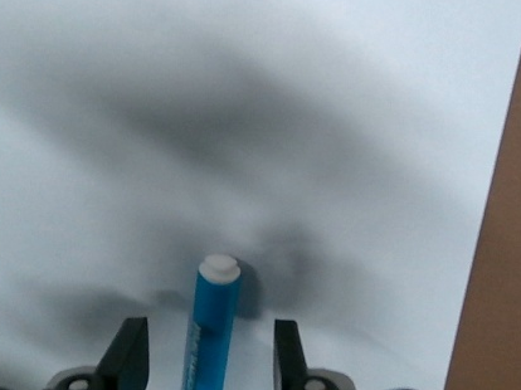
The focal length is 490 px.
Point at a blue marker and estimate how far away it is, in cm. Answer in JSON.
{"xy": [201, 354], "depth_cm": 18.2}
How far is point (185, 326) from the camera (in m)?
0.191
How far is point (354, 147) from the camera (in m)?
0.173
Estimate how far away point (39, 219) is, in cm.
17.8
